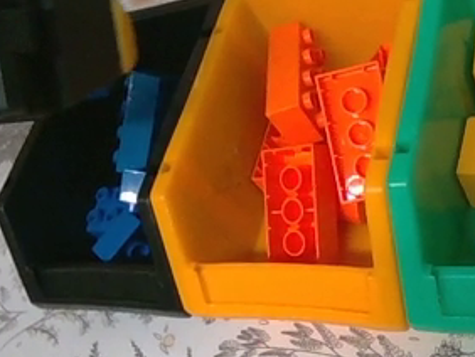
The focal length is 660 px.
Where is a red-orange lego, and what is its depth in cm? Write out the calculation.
Position in the image: (300, 201)
Opposite edges: (266, 207), (335, 203)
Size in the image = √((335 − 266)² + (207 − 203)²) = 69 px
Real size ≈ 3.6 cm
Distance = focal length × real size / size in the image = 660 × 3.6 / 69 = 34.4 cm
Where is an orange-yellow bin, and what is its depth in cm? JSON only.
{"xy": [361, 5], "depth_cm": 34.9}
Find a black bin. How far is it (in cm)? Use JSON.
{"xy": [61, 167], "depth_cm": 40.3}
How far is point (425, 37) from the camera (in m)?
0.285
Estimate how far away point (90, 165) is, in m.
0.423
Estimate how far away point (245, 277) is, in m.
0.313
